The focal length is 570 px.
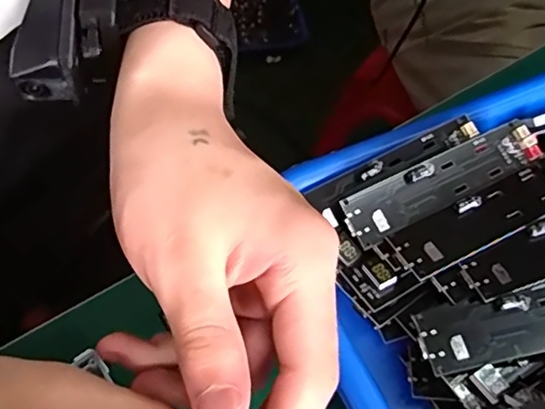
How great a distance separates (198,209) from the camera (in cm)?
18.2

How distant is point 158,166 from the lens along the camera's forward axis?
0.187m

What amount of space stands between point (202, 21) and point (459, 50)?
0.419 meters

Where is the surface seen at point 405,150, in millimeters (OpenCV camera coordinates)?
(60, -25, 266)

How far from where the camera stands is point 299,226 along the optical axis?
0.185 meters

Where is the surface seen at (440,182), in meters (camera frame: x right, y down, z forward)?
(0.073, -0.010, 0.259)

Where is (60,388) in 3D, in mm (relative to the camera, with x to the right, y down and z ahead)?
(-63, 55, 164)

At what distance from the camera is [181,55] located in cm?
22.1

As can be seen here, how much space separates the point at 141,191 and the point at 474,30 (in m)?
0.482

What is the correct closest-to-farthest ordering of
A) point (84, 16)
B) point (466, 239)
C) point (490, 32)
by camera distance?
point (84, 16)
point (466, 239)
point (490, 32)

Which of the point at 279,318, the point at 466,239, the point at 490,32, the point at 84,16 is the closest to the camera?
the point at 279,318

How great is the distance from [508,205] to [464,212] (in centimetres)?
1.9

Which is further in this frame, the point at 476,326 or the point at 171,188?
the point at 476,326

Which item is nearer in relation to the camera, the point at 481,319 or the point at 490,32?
the point at 481,319

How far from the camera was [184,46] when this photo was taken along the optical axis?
0.734ft

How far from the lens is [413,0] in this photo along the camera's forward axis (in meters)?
0.638

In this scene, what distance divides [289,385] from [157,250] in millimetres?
58

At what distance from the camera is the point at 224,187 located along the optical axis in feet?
0.606

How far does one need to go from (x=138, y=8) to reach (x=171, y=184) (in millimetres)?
88

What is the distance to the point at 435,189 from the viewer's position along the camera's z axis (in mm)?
259

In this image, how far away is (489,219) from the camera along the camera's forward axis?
25.2 cm

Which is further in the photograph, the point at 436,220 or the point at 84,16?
the point at 436,220

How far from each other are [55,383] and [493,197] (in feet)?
0.630
